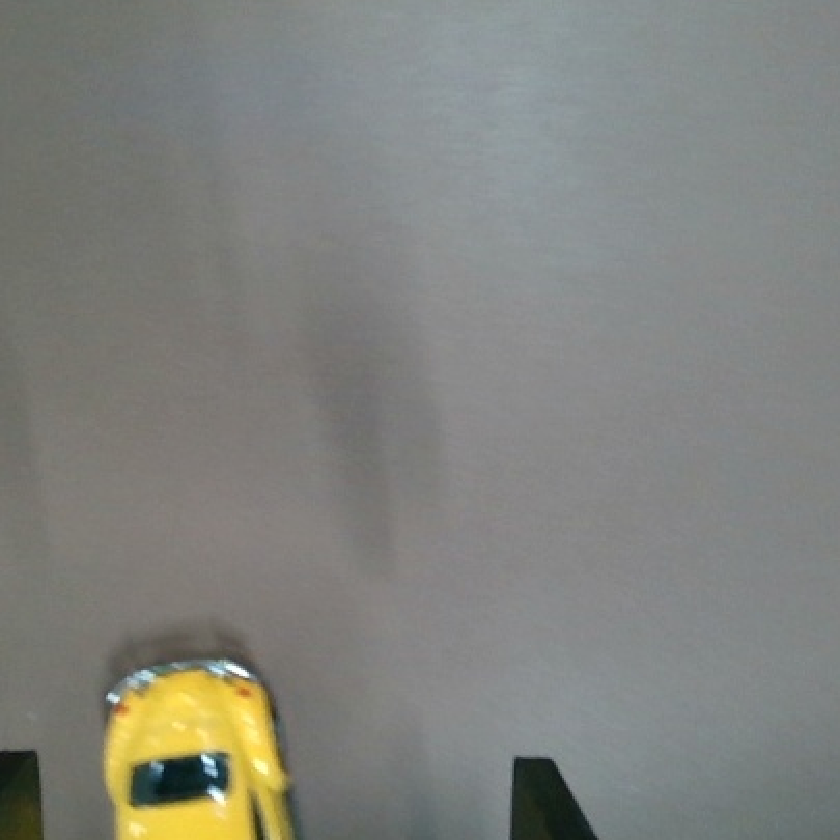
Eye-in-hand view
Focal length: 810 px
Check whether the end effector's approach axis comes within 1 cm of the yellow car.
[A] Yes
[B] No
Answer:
[B]
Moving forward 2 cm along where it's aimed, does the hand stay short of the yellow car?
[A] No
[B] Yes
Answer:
[B]
